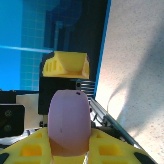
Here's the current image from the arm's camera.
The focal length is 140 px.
Before I go further, how long is the case at 69,123? -> 4.1 cm
Edge to edge, how wide is the case at 69,123? -> 2.5 cm
From where this photo was taken, how far away is the case at 69,123? -> 7.8 cm
